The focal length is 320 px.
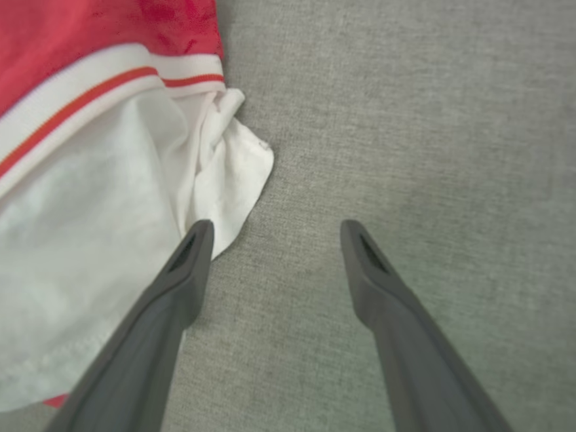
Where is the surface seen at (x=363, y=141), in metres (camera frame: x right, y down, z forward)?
(0.032, -0.032, 0.137)

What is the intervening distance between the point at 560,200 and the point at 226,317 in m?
0.14

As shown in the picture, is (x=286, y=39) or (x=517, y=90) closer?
(x=517, y=90)

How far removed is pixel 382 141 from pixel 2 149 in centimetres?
13.5

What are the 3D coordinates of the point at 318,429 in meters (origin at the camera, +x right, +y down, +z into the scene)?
(0.013, 0.087, 0.131)

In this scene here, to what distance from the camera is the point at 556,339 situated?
11.8 cm

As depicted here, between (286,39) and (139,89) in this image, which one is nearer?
(139,89)

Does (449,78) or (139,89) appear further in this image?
(449,78)

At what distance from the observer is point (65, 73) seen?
0.10 meters

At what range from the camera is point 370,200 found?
0.13 m

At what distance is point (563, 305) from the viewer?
0.388 ft

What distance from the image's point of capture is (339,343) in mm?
131

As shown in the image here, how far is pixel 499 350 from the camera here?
0.397 ft

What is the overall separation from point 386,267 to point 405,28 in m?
0.11

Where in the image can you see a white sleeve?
(50, 254)

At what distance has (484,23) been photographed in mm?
135

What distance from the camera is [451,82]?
0.440ft

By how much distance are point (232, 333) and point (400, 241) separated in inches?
3.19
